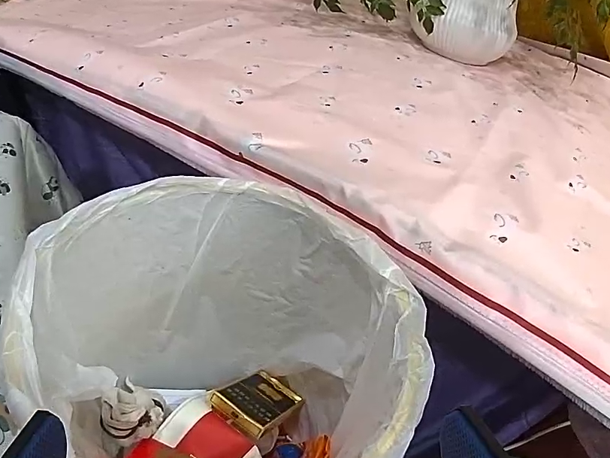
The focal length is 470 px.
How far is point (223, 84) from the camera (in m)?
0.408
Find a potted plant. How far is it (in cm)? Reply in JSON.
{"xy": [464, 12], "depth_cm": 48.0}
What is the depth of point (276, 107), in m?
0.385
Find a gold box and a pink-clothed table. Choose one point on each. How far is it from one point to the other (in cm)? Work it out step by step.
Gold box: pixel (254, 395), depth ≈ 40.7 cm
Pink-clothed table: pixel (401, 142), depth ≈ 36.9 cm
Gap across the image ≈ 25.2 cm
Depth gap = 40.7 - 36.9 = 3.8 cm
Distance = √(gap across the image² + depth gap²) = √(25.2² + 3.8²) = 25.5 cm
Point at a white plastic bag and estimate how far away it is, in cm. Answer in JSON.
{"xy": [222, 246], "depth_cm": 37.6}
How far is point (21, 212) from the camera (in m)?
0.357
